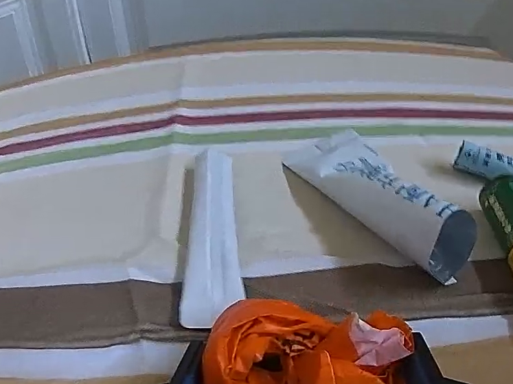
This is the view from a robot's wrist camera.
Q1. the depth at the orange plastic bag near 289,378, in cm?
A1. Roughly 9.4 cm.

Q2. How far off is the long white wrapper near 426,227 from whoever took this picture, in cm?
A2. About 13.9 cm from the camera.

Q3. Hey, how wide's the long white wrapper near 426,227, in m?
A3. I'd estimate 0.023 m.

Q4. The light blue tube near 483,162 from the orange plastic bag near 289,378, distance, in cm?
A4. About 15.5 cm, straight-line.

